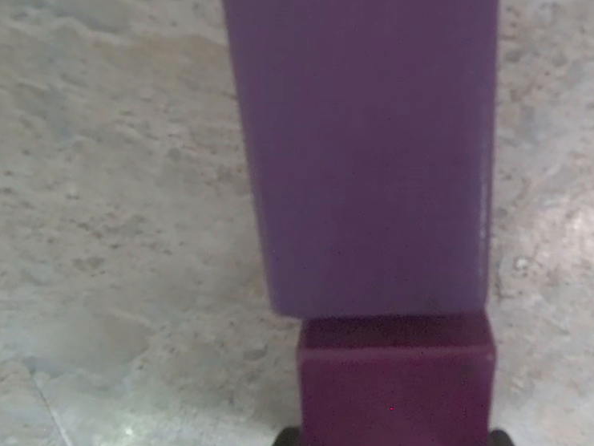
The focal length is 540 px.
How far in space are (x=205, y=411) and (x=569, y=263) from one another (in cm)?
6.7

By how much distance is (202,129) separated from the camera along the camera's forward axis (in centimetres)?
7.8

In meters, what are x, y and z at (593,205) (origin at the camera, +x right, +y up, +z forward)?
(0.044, 0.002, 0.074)

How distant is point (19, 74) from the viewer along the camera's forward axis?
0.078m

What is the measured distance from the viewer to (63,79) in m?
0.077

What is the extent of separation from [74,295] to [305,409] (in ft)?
0.133

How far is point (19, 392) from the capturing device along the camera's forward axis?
0.357ft

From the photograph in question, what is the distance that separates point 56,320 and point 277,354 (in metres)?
0.036

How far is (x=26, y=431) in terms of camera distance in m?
0.114

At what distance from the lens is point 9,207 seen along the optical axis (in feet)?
0.292

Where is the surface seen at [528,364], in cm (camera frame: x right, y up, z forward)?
(4.0, -2.3, 9.0)

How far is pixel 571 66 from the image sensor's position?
0.064 meters

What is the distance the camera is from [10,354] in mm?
105

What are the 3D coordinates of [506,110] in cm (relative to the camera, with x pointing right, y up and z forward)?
(2.9, 1.4, 6.9)

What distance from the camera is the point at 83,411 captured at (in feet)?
0.358

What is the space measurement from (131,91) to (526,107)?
5.4cm
